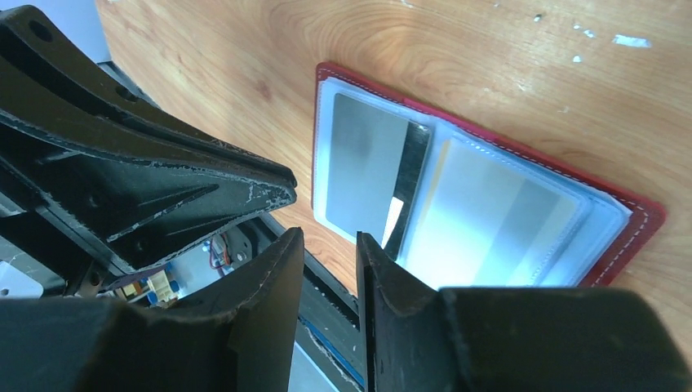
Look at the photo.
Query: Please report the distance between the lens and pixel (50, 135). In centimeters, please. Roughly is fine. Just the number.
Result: 11
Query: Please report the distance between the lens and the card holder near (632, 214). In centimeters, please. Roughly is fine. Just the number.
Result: 11
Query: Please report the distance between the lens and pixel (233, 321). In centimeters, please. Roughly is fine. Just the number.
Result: 6
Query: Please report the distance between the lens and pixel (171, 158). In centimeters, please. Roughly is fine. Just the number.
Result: 14
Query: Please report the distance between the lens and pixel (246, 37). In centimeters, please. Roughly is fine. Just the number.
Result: 23
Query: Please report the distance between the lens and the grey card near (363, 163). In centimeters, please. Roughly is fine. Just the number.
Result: 18
